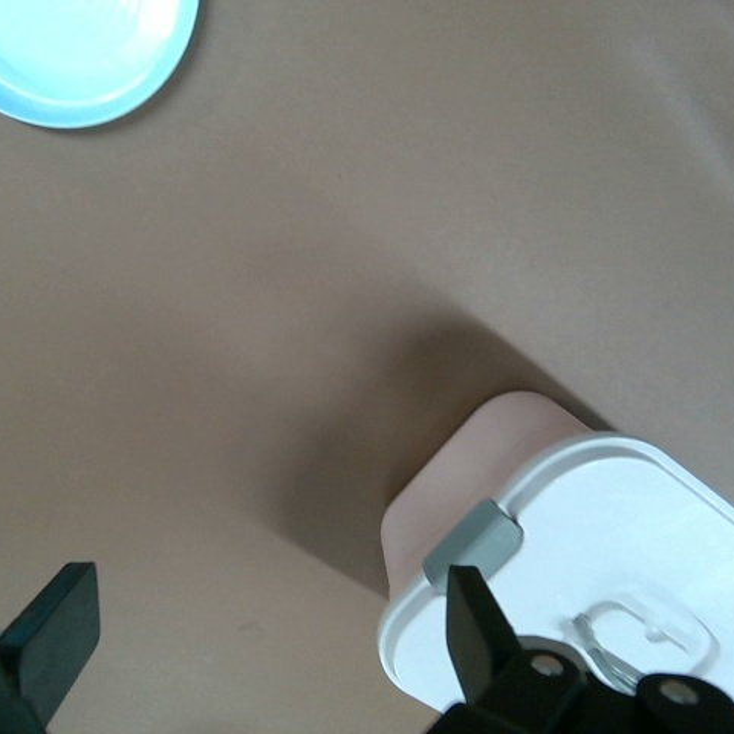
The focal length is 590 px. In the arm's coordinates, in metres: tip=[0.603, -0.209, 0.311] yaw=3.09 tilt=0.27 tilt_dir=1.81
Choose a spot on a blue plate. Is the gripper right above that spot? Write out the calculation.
Blue plate: at (48, 61)
Going straight down, the gripper lands at: (261, 316)
Gap right in the picture ~ -0.129 m
Gap up in the picture ~ 0.178 m
Picture right, in the arm's axes = (cos(yaw), sin(yaw)) = (cos(3.09), sin(3.09)) = (-0.999, 0.052)
Picture up, in the arm's axes = (-sin(yaw), cos(yaw)) = (-0.052, -0.999)
Move = gap right * picture right + gap up * picture up = -0.129 * (-0.999, 0.052) + 0.178 * (-0.052, -0.999) = (0.120, -0.185) m
Target = tip + move = (0.603, -0.209) + (0.120, -0.185) = (0.723, -0.394) m
Distance to move = sqrt(0.120**2 + (-0.185)**2) = 0.221 m
Lined up (within 0.02 m)? 0.221 >= 0.02, so no
